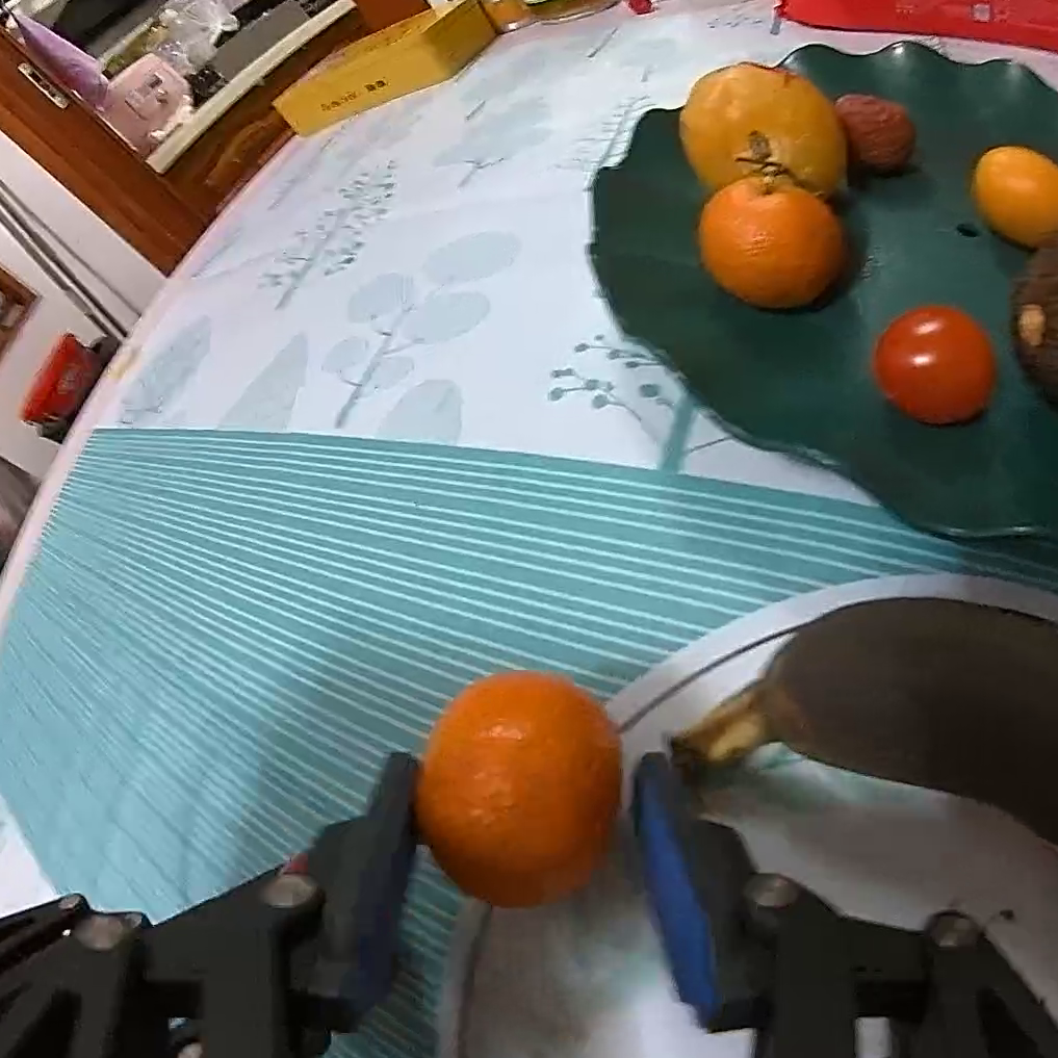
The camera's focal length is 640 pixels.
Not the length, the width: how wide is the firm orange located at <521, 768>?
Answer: 3.5 cm.
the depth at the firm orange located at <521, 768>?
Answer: 10.1 cm.
